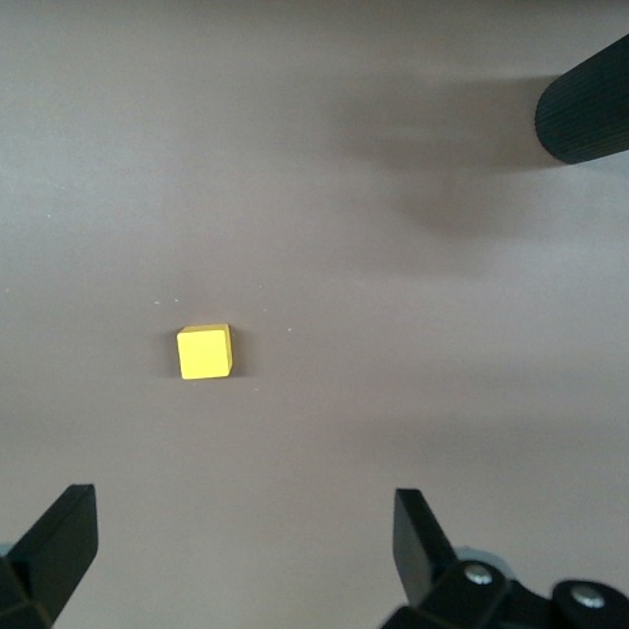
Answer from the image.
Right now, the yellow block near (206, 357) is 14.5 inches from the gripper tips.
